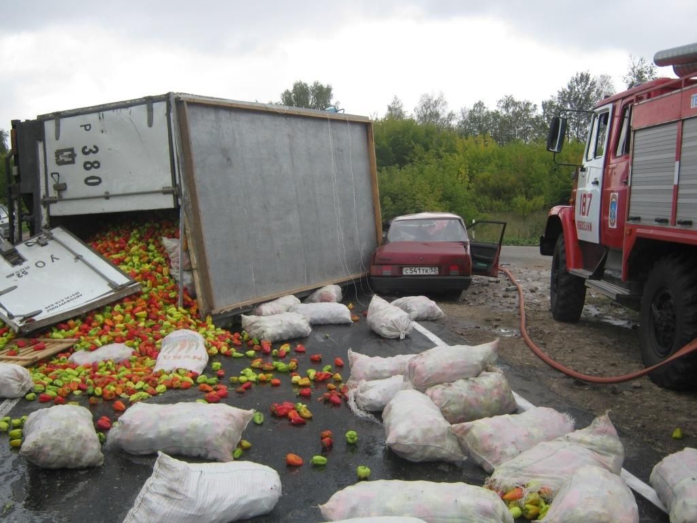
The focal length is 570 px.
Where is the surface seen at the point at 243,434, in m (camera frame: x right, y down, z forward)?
(-0.80, 1.31, 4.34)

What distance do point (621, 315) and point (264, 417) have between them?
21.1ft

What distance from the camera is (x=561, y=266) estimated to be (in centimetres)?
813

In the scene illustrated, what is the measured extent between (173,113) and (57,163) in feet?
6.92

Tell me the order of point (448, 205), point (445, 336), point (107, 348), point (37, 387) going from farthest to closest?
point (448, 205) > point (445, 336) > point (107, 348) > point (37, 387)

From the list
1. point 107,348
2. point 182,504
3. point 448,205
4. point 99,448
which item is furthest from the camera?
point 448,205

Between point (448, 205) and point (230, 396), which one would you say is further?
point (448, 205)

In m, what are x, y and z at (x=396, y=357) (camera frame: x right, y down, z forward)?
(0.45, 0.90, 5.40)

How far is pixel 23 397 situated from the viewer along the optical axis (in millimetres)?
5031

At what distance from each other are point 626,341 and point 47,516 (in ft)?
21.4

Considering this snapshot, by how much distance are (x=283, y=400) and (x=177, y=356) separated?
52.1 inches

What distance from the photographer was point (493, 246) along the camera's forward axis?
34.8 ft

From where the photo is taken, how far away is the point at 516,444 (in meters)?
3.68

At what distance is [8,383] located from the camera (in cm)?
493

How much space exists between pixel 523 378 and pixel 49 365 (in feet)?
15.7

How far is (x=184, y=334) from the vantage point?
6074mm

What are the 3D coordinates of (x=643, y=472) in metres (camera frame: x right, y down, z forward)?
(1.93, 1.38, 3.75)

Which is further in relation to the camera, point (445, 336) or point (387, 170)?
point (387, 170)

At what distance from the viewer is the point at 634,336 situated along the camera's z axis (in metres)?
7.50

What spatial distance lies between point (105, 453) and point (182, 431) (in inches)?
23.6

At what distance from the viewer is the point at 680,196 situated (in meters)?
5.02

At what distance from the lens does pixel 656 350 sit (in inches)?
219

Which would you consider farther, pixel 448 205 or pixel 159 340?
pixel 448 205
